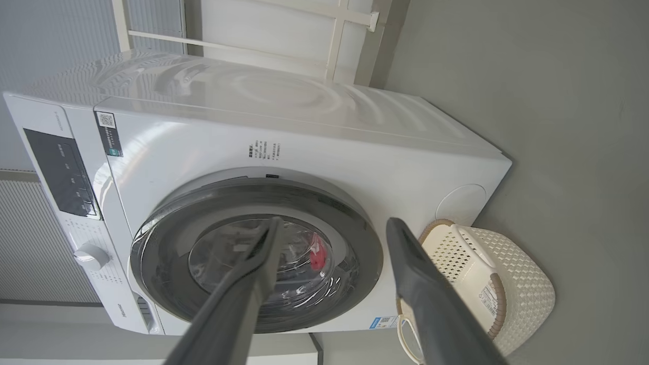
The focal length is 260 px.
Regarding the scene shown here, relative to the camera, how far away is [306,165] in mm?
409

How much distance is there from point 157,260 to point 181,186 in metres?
0.150

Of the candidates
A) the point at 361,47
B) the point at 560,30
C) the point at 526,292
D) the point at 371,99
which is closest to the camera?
the point at 526,292

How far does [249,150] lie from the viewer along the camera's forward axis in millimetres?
385

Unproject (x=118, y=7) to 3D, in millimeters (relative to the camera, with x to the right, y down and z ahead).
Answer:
(-602, -513, 724)

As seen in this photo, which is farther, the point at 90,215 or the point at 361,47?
the point at 361,47

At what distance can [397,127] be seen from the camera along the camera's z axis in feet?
1.543

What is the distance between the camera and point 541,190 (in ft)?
1.410

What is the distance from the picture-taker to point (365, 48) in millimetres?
1042

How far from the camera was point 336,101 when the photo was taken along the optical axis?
1.804 feet

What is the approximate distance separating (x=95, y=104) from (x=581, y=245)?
2.341ft

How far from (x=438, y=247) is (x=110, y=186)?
594mm

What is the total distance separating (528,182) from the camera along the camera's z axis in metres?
0.453

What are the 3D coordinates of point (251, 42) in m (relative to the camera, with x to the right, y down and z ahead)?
(-0.294, -0.563, 1.030)

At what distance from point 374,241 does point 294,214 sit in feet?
0.487

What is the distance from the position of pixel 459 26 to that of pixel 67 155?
2.815 ft

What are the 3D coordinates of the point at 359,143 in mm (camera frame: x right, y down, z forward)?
(54, -60, 397)

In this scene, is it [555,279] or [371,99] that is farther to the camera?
[371,99]

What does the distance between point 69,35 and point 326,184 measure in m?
1.160

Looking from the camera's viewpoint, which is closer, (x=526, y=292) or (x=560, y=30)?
(x=526, y=292)

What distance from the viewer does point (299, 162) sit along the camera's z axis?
1.328 ft

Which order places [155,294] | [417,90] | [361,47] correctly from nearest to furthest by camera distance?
[155,294] < [417,90] < [361,47]

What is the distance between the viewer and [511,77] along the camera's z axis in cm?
49.5
